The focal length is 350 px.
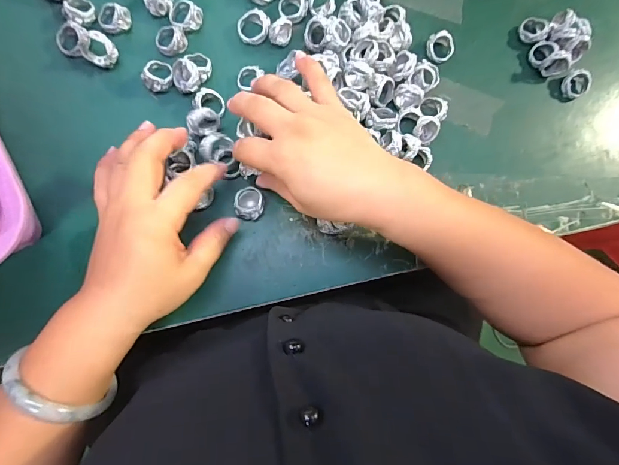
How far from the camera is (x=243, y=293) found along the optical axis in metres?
0.304

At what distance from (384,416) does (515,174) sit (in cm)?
28.7

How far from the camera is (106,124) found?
1.033 ft

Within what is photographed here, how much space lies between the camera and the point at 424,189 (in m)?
0.241

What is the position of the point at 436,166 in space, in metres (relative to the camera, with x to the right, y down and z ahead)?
(0.124, -0.064, 0.342)

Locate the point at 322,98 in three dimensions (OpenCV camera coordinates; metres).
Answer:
(0.010, -0.099, 0.260)

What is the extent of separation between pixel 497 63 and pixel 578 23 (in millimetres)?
82

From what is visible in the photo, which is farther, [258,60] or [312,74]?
[258,60]

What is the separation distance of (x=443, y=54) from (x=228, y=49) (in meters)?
0.215

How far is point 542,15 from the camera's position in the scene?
0.371 m

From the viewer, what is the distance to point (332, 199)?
9.46 inches

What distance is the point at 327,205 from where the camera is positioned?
0.243 m

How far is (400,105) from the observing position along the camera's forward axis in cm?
34.1

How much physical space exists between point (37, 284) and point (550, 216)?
469mm

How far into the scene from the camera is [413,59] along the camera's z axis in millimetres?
329

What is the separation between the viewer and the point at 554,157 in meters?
0.353

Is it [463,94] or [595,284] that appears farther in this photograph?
[463,94]

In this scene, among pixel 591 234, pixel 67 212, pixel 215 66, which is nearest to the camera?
pixel 67 212

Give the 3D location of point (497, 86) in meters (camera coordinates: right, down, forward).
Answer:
(0.193, -0.150, 0.361)

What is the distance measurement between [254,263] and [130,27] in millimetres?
246

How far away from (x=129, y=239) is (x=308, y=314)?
13.0 cm

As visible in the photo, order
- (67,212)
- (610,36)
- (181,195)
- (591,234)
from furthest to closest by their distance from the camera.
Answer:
(591,234)
(610,36)
(67,212)
(181,195)

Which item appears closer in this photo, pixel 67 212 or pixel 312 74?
pixel 312 74
